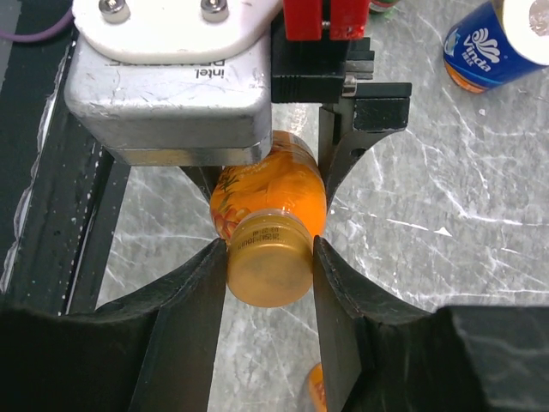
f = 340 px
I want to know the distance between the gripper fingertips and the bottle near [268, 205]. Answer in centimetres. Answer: 2.4 cm
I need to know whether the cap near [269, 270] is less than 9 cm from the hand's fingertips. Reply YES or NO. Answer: YES
